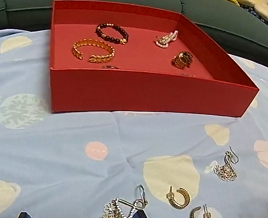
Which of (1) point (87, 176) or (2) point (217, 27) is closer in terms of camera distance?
(1) point (87, 176)

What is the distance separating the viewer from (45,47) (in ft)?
0.97

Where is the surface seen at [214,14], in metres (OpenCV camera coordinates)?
(0.391, -0.453, 0.931)

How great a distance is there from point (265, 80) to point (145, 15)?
27.5cm

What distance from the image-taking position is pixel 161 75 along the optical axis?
202 mm

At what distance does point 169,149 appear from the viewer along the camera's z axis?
201 mm

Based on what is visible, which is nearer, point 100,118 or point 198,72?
point 100,118

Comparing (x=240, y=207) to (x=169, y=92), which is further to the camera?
(x=169, y=92)

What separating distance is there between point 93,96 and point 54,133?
4.8 centimetres

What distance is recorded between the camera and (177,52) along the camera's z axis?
1.216 ft

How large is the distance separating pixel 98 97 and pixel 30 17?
2.412 ft

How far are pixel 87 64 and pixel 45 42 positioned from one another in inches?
3.52

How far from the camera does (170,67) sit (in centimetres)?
32.5

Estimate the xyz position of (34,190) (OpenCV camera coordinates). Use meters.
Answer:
(-0.072, 0.058, 0.141)

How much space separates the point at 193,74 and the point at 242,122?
0.10 metres

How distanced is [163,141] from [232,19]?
1.02 meters

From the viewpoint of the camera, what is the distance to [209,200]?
172mm

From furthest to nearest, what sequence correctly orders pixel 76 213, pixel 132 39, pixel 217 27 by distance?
1. pixel 217 27
2. pixel 132 39
3. pixel 76 213

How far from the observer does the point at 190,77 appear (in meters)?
0.21

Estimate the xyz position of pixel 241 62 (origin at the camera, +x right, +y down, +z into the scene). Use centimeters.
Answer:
(23.7, -11.1, 43.9)

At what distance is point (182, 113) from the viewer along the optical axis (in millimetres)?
245

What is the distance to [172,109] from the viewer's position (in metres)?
0.24

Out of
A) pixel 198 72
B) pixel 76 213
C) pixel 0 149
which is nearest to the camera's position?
pixel 76 213
